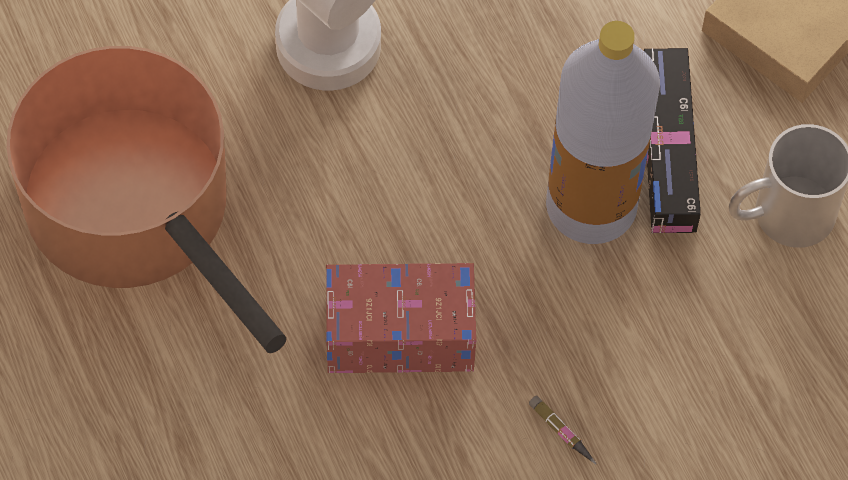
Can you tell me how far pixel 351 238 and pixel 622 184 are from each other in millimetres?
274

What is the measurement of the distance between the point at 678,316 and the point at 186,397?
467 millimetres

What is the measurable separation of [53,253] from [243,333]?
193 mm

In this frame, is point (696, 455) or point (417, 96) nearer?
point (696, 455)

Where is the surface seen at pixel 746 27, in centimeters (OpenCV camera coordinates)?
(31.5, -20.7, 273.6)

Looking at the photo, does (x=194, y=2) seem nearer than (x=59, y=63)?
No

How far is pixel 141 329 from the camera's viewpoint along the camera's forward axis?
262.1 cm

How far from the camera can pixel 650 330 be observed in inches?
103.54

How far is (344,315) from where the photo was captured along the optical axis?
2554mm

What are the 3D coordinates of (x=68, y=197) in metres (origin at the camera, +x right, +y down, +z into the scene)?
(-0.340, -0.041, 2.678)

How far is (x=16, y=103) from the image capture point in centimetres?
272.9

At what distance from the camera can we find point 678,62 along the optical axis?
271.6 cm

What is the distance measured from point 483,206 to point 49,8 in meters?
0.480

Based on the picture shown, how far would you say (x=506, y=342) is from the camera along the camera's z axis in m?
2.622

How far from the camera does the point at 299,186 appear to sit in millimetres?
2693

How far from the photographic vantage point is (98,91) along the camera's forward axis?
2.686 m
